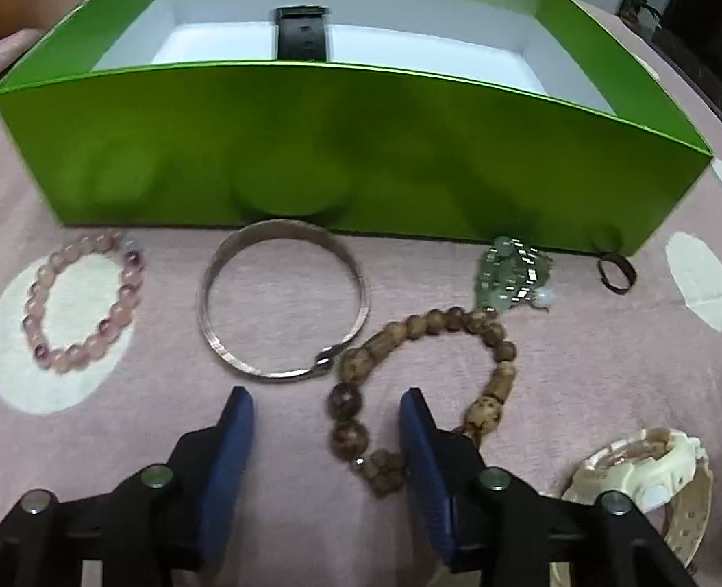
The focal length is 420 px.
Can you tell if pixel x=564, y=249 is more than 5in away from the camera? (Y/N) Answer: Y
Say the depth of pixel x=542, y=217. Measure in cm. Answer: The depth is 15.6cm.
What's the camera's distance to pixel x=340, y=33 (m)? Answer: Looks like 0.257m.
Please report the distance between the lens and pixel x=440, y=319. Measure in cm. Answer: Roughly 14.6cm from the viewpoint.
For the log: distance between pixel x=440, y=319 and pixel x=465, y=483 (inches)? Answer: Around 2.9in.
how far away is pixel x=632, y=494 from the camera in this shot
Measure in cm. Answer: 9.2cm, roughly.
